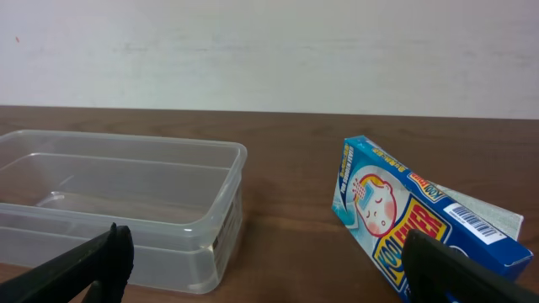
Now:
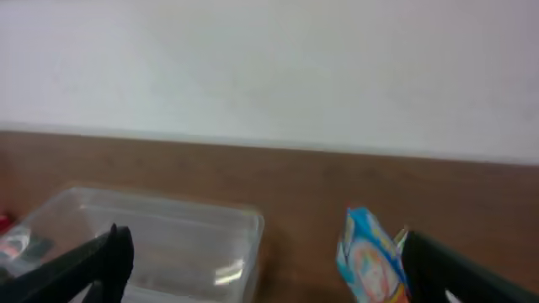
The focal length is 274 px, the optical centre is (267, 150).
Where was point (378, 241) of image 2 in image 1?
[381, 160]
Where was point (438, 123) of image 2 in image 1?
[432, 77]
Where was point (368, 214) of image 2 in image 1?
[368, 140]
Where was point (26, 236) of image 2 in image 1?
out of view
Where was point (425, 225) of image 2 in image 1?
[426, 172]
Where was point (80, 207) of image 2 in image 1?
[31, 154]
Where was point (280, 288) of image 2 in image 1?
[268, 234]
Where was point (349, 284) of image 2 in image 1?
[348, 225]
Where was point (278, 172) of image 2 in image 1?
[264, 131]
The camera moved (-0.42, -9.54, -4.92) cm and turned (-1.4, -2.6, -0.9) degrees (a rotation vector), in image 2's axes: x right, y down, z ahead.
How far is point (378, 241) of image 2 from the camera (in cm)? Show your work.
Same point in image 1: (381, 160)
Lens distortion: small
Corrected for the turn = (381, 160) rotated by (1.4, 2.6, 0.9) degrees = (396, 155)
Parallax in y = 155 - 241 = -86 px
Pixels from centre = 155 - 150 = 5 px
Depth = (focal length · move down - pixels from centre · move ahead) / parallax = (274 · (-9.54) - 5 · (-4.92)) / (-86) = (-2613.96 - (-24.6)) / (-86) = -2589.36 / (-86) = 30.1 cm
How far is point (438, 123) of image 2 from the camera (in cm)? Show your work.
Same point in image 1: (432, 77)
Lens distortion: small
Corrected for the turn = (432, 77) rotated by (1.4, 2.6, 0.9) degrees = (452, 70)
Parallax in y = 70 - 123 = -53 px
Pixels from centre = 70 - 150 = -80 px
Depth = (focal length · move down - pixels from centre · move ahead) / parallax = (274 · (-9.54) - (-80) · (-4.92)) / (-53) = (-2613.96 - 393.6) / (-53) = -3007.56 / (-53) = 56.7 cm
